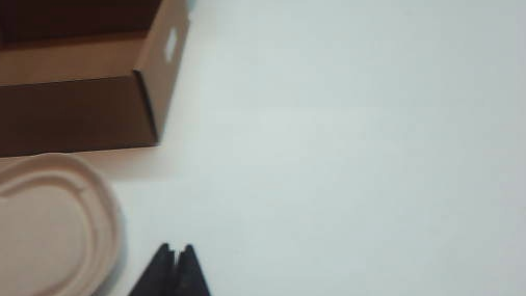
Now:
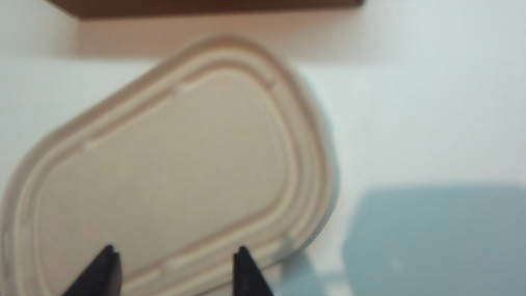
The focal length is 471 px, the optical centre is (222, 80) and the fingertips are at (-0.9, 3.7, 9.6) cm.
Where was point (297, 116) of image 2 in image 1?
[99, 209]
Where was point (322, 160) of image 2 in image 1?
[114, 240]
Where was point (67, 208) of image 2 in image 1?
out of view
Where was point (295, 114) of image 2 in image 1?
[97, 208]
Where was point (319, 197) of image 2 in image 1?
[106, 268]
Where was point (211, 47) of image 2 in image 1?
[32, 168]
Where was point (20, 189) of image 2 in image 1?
out of view
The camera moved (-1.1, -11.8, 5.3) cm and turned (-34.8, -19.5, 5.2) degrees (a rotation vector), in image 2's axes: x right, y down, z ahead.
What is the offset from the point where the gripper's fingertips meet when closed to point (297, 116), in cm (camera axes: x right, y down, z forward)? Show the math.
Same point in image 1: (99, 209)
Lens distortion: small
With the camera's turn undone = (99, 209) rotated by (34.8, 19.5, -5.2) degrees = (265, -86)
Disparity in y = -86 - 116 = -202 px
Pixels from centre = -86 - 80 = -166 px
Depth = (focal length · move down - pixels from centre · move ahead) / disparity = (471 · (-11.8) - (-166) · 5.3) / (-202) = (-5557.8 - (-879.8)) / (-202) = -4678 / (-202) = 23.2 cm
Right of the camera = (x - centre x) · depth / focal length = (297 - 222) · 23.2 / 471 = 3.7 cm
Down from the camera = (y - centre y) · depth / focal length = (116 - 80) · 23.2 / 471 = 1.8 cm
From the fingertips = (right, down, depth) - fingertips = (3.7, 1.8, 23.2) - (-0.9, 3.7, 9.6) = (4.6, -1.9, 13.6) cm
Between the fingers? no
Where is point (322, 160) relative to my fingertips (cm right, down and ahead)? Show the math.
Same point in image 1: (114, 240)
Lens distortion: small
With the camera's turn undone = (114, 240) rotated by (34.8, 19.5, -5.2) degrees = (283, -57)
Disparity in y = -57 - 160 = -217 px
Pixels from centre = -57 - 80 = -137 px
Depth = (focal length · move down - pixels from centre · move ahead) / disparity = (471 · (-11.8) - (-137) · 5.3) / (-217) = (-5557.8 - (-726.1)) / (-217) = -4831.7 / (-217) = 22.3 cm
Right of the camera = (x - centre x) · depth / focal length = (322 - 222) · 22.3 / 471 = 4.7 cm
Down from the camera = (y - centre y) · depth / focal length = (160 - 80) · 22.3 / 471 = 3.8 cm
From the fingertips = (right, down, depth) - fingertips = (4.7, 3.8, 22.3) - (-0.9, 3.7, 9.6) = (5.6, 0.1, 12.7) cm
Between the fingers? no
